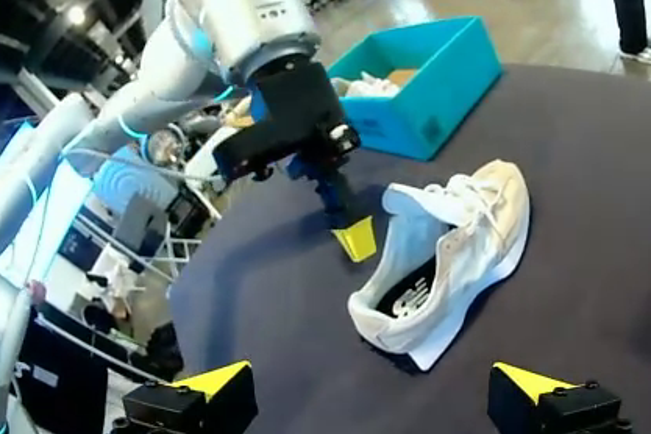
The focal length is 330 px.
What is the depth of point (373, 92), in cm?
61.2
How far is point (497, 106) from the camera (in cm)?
54.5
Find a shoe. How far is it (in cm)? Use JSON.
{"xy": [453, 258], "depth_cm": 31.8}
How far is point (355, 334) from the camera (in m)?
0.45
